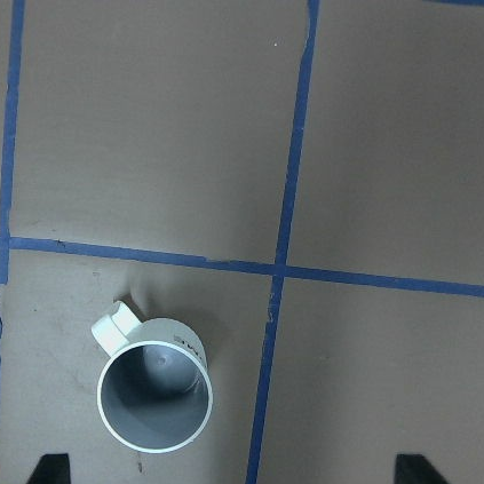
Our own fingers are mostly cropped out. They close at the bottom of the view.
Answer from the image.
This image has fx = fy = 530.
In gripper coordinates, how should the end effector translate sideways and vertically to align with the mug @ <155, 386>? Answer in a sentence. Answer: The gripper should go 4.2cm left and 7.6cm down.
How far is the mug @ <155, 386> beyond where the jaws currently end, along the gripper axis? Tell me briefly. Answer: Roughly 31.4cm ahead of the tips.
